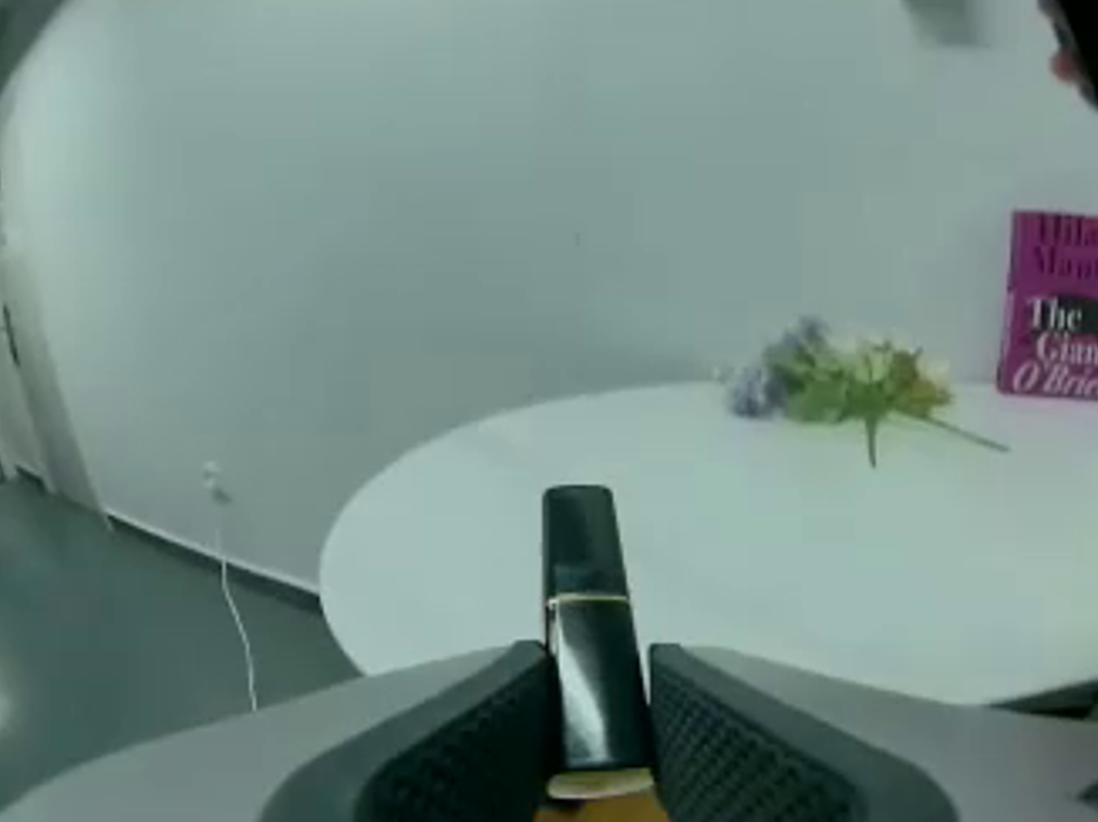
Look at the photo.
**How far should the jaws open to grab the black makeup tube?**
about 0.020 m

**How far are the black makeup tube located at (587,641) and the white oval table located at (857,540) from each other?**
about 0.290 m

